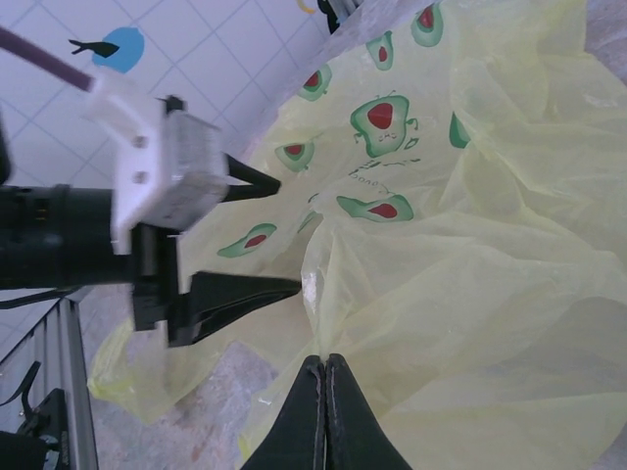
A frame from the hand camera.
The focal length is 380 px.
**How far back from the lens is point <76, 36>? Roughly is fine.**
53 cm from the camera.

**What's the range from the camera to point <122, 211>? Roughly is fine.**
Point <122, 211> sits about 17 cm away.

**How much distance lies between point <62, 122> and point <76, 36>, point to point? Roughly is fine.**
My estimate is 12 cm.

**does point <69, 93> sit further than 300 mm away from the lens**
yes

